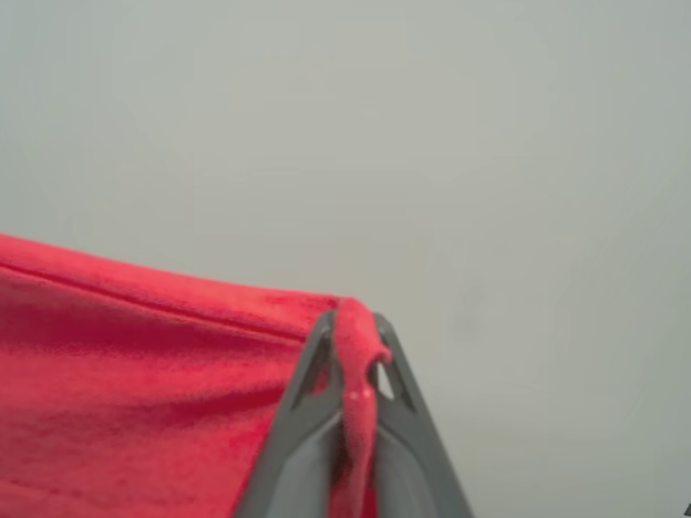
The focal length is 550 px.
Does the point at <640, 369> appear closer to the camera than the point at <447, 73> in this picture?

No.

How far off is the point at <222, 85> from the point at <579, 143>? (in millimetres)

298

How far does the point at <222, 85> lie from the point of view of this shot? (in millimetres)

471

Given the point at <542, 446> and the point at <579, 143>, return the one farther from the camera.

point at <542, 446>

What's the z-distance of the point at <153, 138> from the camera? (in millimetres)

508

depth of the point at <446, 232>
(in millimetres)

480

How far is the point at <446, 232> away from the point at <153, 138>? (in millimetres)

286

